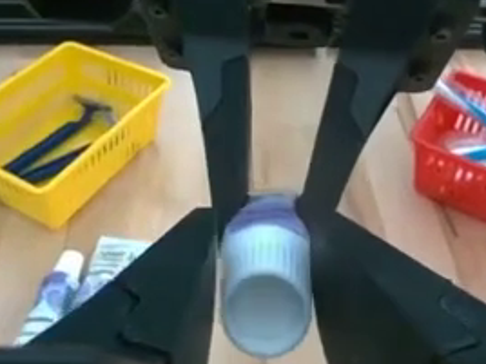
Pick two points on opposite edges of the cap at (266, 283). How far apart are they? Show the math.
Actual size ≈ 2.3 cm
Opposite edges: (266, 223), (266, 357)
Size in the image = 357 − 223 = 134 px
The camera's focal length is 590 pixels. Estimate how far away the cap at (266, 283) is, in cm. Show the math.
Distance = focal length × actual size ÷ size in the image = 590 × 2.3 ÷ 134 = 10.1 cm
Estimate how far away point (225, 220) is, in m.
0.139
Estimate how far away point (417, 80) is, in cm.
16.9
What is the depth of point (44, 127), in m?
0.503
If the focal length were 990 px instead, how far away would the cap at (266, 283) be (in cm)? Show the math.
Distance = focal length × actual size ÷ size in the image = 990 × 2.3 ÷ 134 = 17.0 cm
